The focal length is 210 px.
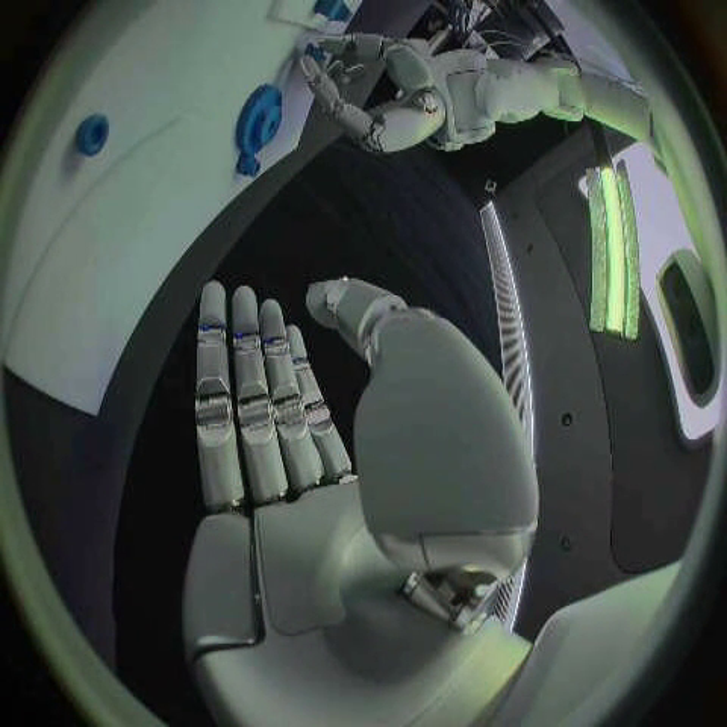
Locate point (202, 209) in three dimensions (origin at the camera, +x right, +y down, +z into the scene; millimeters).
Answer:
(-148, -115, 139)

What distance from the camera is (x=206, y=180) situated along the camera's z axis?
12.3cm

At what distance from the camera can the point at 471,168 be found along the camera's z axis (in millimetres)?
1927

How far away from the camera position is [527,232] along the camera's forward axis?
1541 millimetres

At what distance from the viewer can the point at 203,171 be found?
0.113m

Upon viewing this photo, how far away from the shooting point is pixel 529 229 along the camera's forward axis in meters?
1.522

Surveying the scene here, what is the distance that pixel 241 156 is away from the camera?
14.5 cm

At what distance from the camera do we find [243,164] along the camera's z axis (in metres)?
0.150

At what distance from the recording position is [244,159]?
0.482 ft

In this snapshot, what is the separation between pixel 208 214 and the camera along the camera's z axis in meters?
0.151
